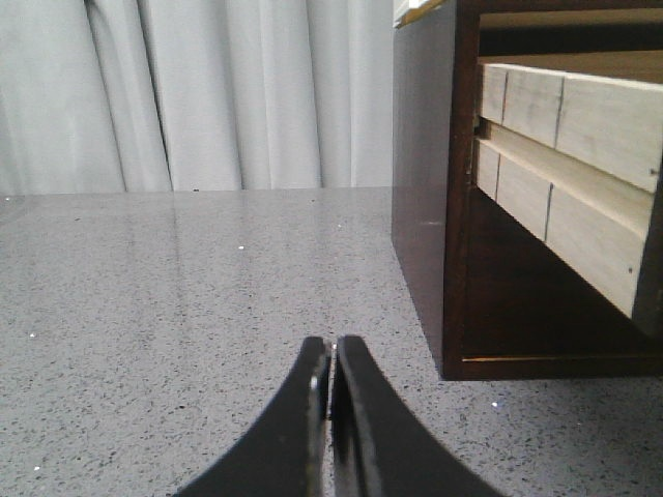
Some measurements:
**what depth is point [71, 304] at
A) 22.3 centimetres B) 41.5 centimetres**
B

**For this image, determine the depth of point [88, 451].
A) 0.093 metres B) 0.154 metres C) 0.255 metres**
C

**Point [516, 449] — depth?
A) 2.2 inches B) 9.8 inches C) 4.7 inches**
B

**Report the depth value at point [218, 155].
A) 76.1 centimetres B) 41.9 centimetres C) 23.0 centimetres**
A

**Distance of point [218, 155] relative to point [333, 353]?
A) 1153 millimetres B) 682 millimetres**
B

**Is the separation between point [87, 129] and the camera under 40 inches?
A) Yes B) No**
A

